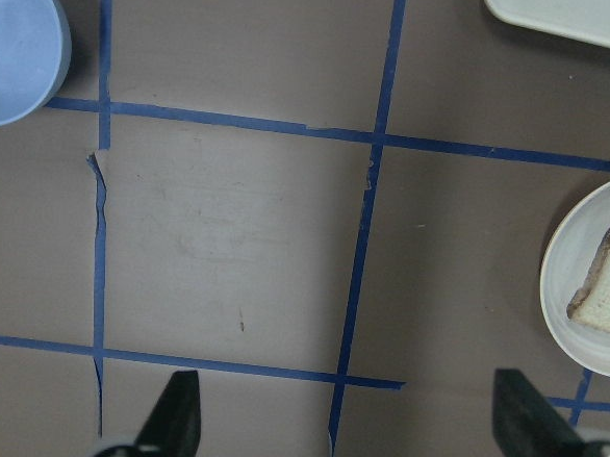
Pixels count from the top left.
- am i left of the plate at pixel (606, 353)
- yes
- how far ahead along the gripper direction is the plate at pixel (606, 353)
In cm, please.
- 28.8 centimeters
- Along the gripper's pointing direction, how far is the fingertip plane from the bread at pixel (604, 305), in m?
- 0.274 meters
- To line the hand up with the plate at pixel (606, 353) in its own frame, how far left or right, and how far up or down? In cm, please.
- 27.2 centimeters to the right and 11.3 centimeters down
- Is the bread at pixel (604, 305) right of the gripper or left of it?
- right
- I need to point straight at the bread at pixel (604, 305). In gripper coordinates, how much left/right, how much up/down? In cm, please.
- 25.8 centimeters to the right and 6.1 centimeters down
